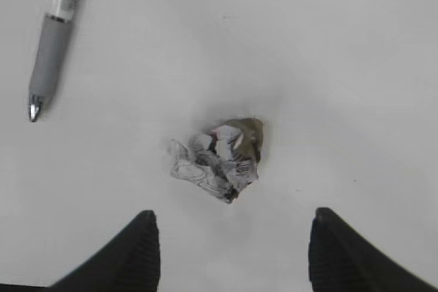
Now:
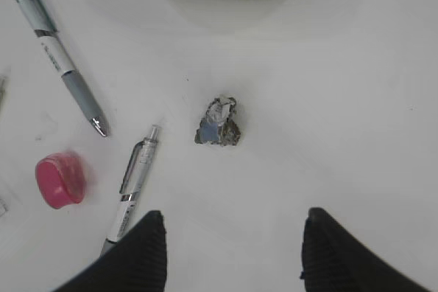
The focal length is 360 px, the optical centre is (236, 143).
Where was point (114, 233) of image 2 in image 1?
[54, 6]
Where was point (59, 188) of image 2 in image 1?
out of view
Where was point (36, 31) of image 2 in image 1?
out of view
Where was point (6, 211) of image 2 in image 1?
out of view
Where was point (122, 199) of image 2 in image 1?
out of view
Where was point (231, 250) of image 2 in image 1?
[248, 46]
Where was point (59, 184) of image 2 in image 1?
out of view
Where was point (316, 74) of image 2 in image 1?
out of view
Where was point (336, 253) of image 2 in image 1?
on the gripper
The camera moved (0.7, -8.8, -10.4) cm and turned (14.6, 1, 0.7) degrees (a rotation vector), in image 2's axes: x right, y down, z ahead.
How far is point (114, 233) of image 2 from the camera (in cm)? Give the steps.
In image 1: (54, 6)
Lens distortion: small
With the camera's turn undone = (54, 6) rotated by (-14.6, -1, -0.7) degrees = (56, 105)
Disparity in y = 105 − 233 = -128 px
Pixels from centre = 105 − 143 = -38 px
Depth = (focal length × move down − pixels from centre × move ahead) / disparity = (360 × (-8.8) − (-38) × (-10.4)) / (-128) = (-3168 − 395.2) / (-128) = -3563.2 / (-128) = 27.8 cm
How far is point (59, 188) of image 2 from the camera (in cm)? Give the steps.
In image 1: out of view, so can't triangulate
Depth by eye ≈ 25.6 cm
